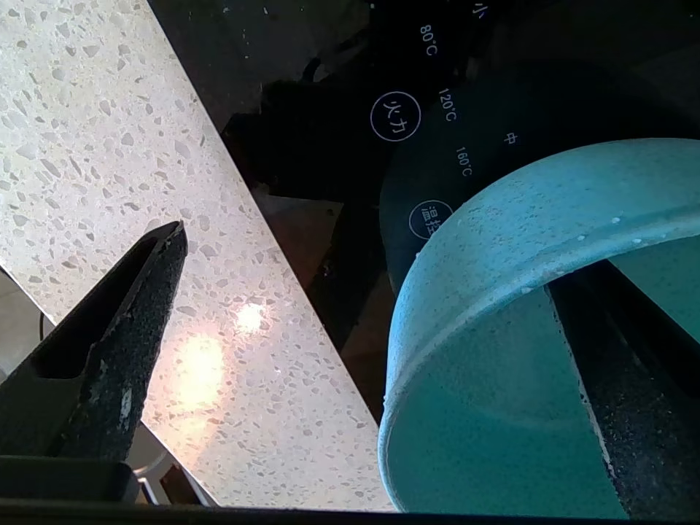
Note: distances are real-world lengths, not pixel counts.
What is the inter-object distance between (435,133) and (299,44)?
0.042 meters

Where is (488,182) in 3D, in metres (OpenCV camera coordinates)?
(0.039, -0.023, 0.137)

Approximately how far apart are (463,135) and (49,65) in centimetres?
11.3

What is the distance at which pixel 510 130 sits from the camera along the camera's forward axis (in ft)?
0.425

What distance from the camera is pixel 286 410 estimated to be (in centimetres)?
18.6

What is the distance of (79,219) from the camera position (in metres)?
0.145

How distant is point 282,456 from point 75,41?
167 mm

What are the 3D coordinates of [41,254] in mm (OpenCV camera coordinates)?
(-103, -3, 151)

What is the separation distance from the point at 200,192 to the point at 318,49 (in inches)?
2.16

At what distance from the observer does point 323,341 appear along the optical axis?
170 millimetres

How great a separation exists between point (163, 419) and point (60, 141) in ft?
0.381

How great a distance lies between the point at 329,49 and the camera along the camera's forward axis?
117 millimetres

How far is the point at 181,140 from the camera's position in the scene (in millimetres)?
134

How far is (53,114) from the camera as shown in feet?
0.423

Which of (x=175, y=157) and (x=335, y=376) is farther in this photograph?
(x=335, y=376)

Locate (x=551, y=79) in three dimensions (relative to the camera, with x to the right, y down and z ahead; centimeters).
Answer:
(5.0, -4.6, 12.2)

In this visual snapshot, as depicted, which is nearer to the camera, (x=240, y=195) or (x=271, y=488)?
(x=240, y=195)

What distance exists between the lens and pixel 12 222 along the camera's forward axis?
145 mm

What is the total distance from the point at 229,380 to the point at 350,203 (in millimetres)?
85

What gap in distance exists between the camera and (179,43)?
0.391 feet

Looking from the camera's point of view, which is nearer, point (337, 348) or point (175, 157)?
point (175, 157)
